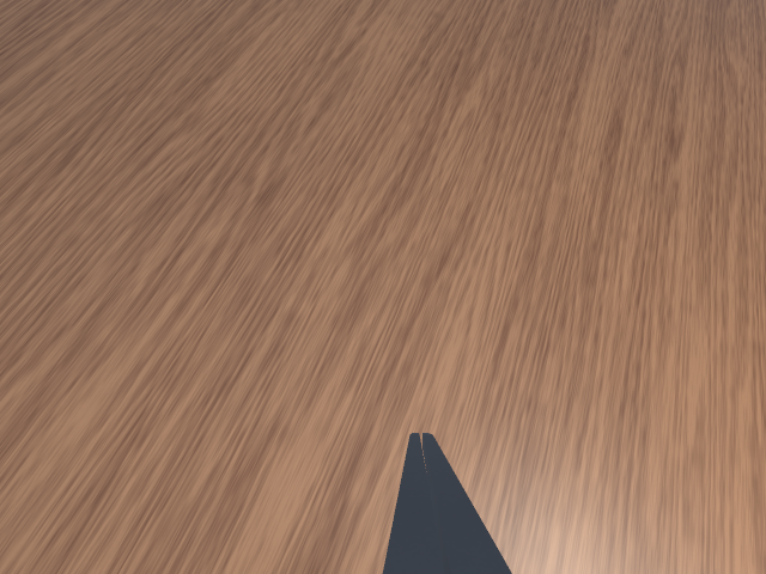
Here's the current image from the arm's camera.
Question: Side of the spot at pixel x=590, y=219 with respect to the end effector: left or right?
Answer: Right.

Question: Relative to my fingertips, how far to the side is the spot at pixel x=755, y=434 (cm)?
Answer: Right 15.8 centimetres.

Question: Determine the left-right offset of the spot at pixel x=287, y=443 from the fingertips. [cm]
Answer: Left 4.8 centimetres.

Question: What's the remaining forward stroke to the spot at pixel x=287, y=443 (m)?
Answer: 0.043 metres.

